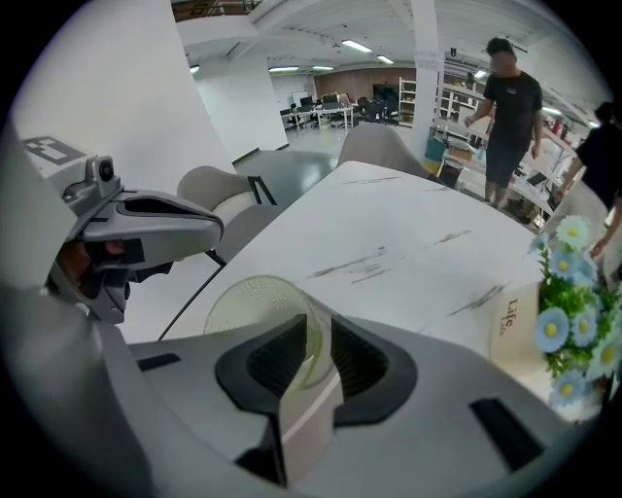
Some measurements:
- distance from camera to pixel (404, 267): 199 millimetres.
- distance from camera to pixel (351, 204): 301 millimetres.
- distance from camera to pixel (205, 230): 96 millimetres.
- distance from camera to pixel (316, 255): 238 millimetres.
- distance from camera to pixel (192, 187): 672 millimetres.
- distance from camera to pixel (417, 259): 203 millimetres.
